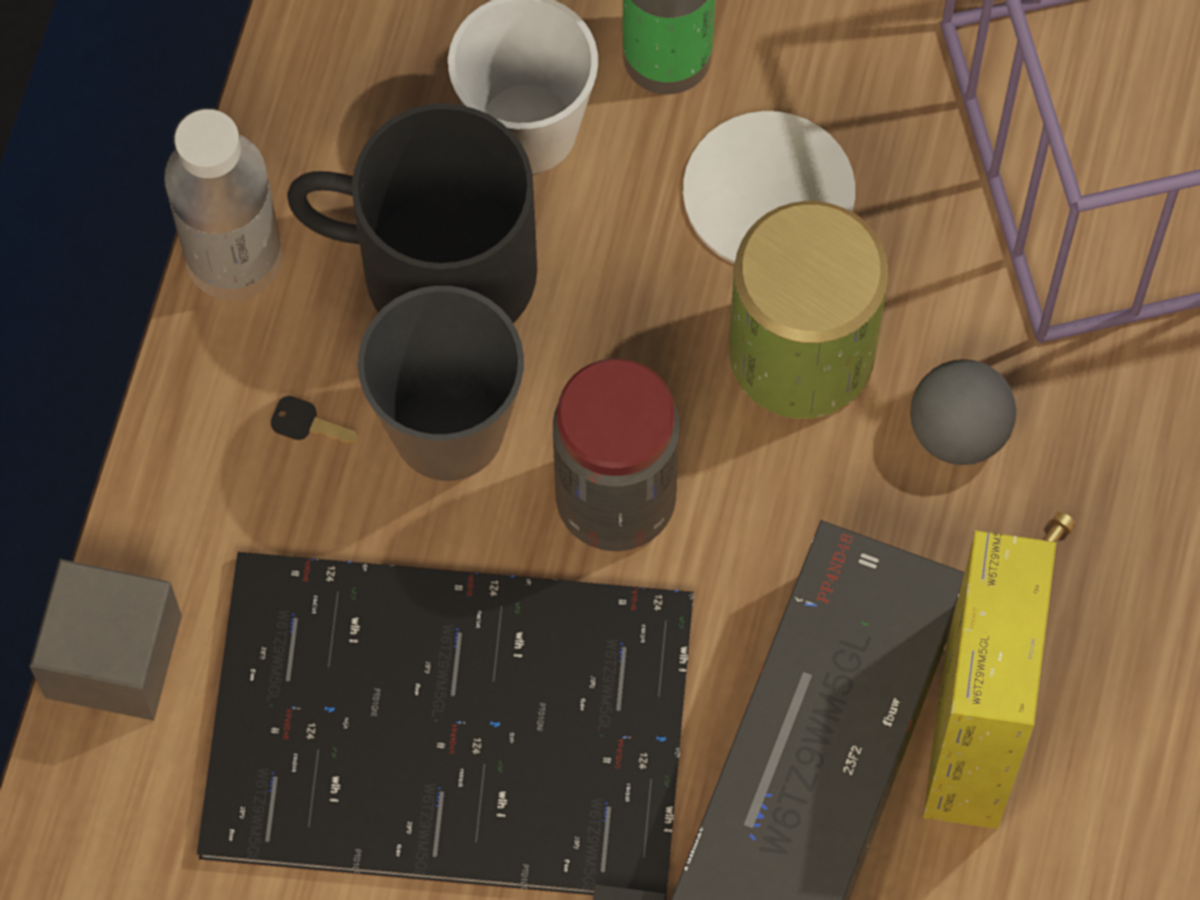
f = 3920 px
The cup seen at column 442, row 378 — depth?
About 6.5 ft
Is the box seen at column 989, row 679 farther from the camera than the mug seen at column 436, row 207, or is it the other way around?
The mug
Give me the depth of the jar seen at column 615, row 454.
About 6.0 ft
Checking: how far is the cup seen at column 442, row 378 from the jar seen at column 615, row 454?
About 0.5 ft
